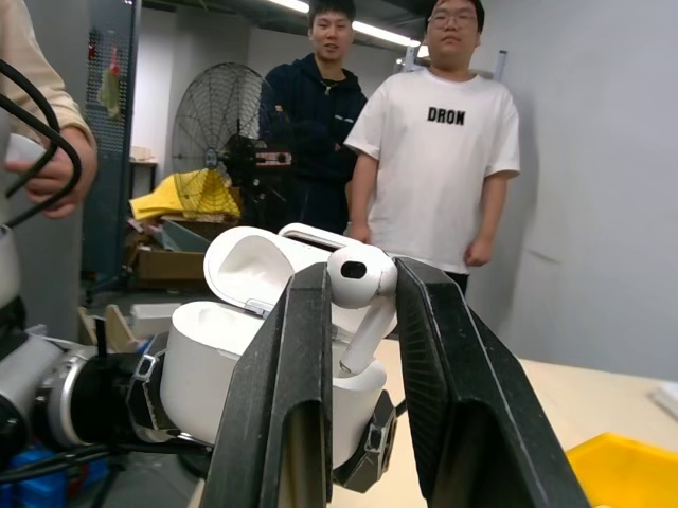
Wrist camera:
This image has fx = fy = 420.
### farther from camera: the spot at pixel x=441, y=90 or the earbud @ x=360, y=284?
spot at pixel x=441, y=90

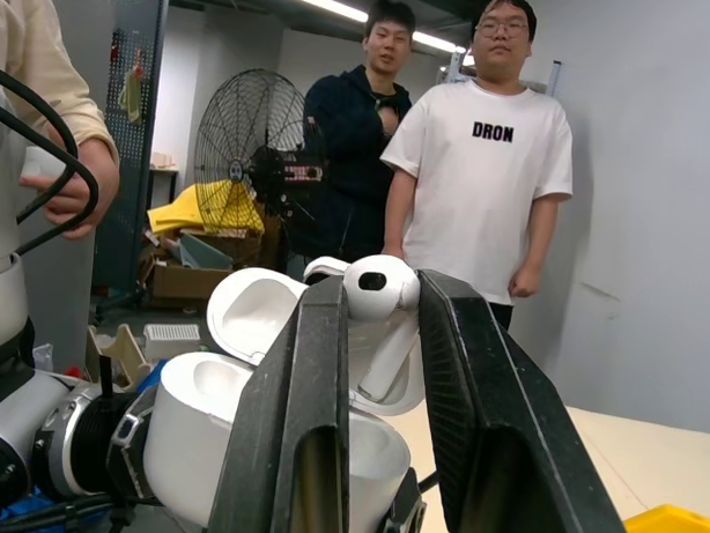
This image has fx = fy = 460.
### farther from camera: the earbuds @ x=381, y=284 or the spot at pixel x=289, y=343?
earbuds @ x=381, y=284

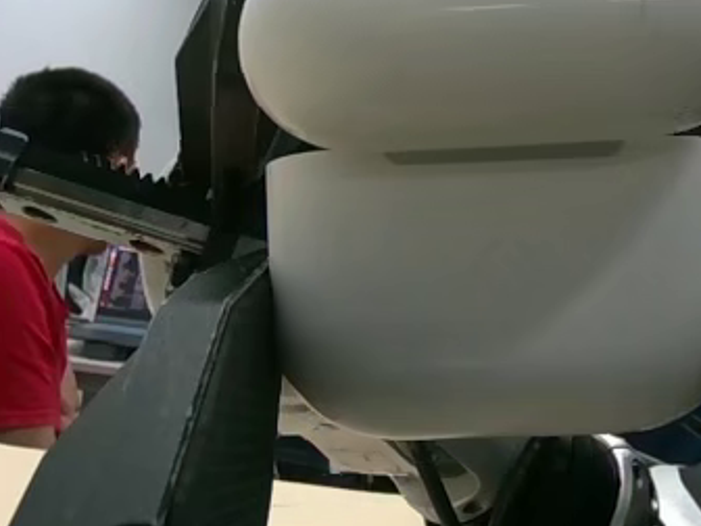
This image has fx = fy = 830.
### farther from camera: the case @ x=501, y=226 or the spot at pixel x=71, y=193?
spot at pixel x=71, y=193

